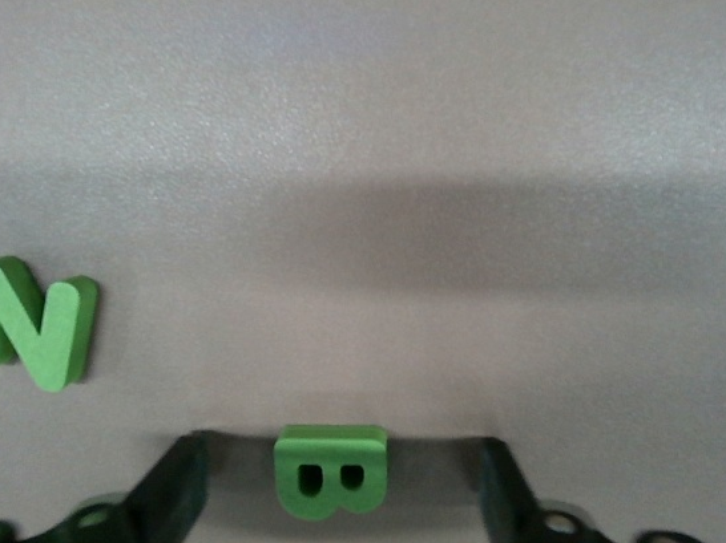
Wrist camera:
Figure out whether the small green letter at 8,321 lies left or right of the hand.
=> Left
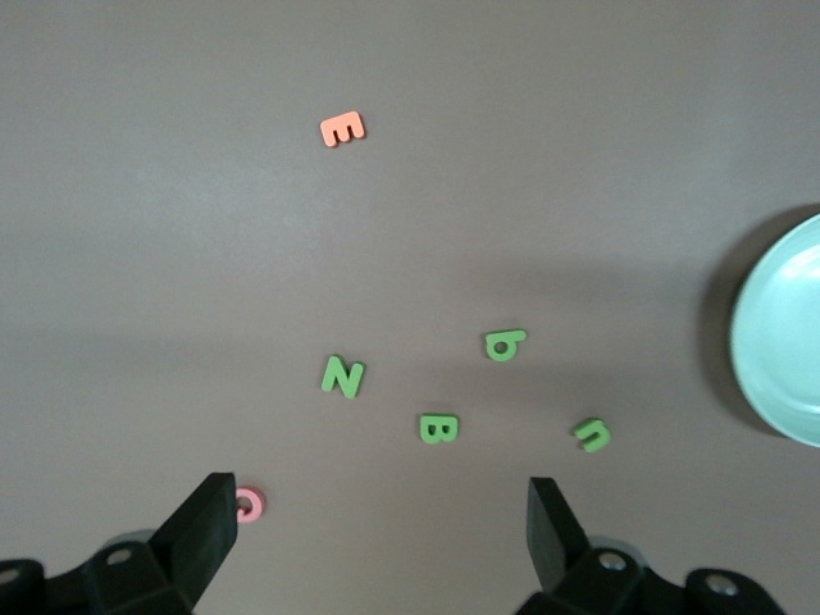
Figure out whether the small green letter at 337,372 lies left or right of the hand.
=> Left
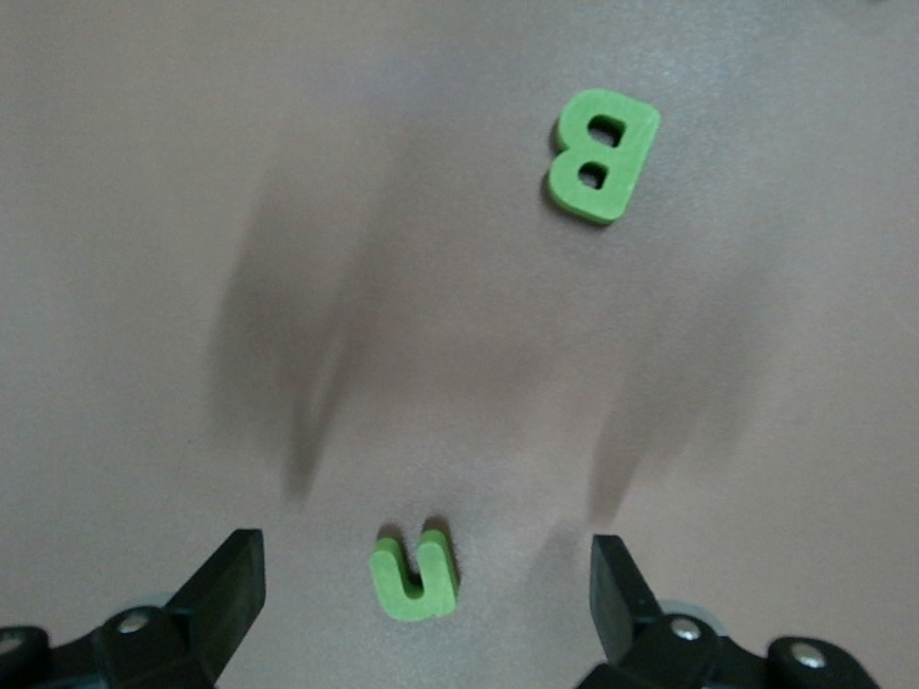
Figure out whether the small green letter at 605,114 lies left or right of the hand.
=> Right
